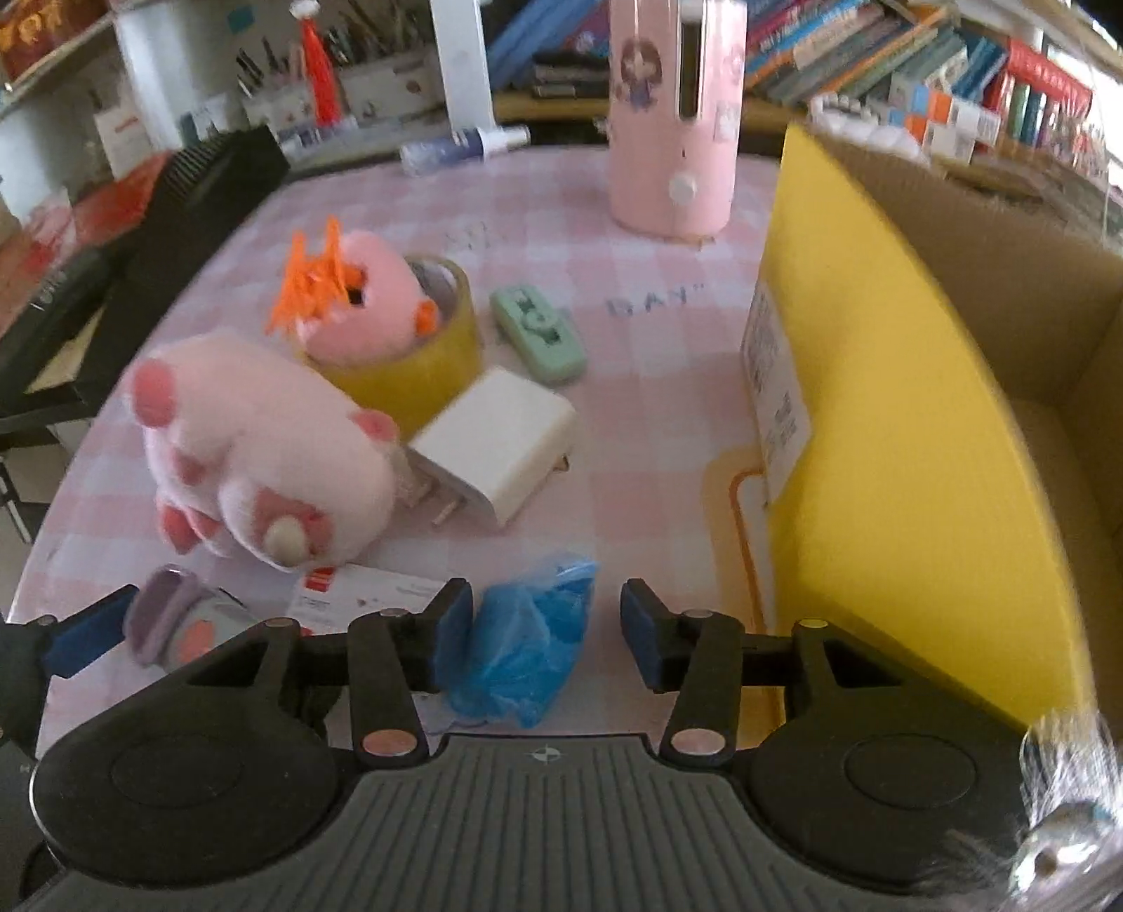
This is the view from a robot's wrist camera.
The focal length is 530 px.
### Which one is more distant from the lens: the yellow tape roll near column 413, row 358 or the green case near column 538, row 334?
That's the green case.

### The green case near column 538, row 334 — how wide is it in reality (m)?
Maybe 0.028 m.

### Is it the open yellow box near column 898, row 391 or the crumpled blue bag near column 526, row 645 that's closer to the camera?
The open yellow box, I think.

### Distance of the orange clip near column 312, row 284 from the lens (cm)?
17.1 cm.

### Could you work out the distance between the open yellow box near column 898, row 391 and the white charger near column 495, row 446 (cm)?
It's about 12.9 cm.

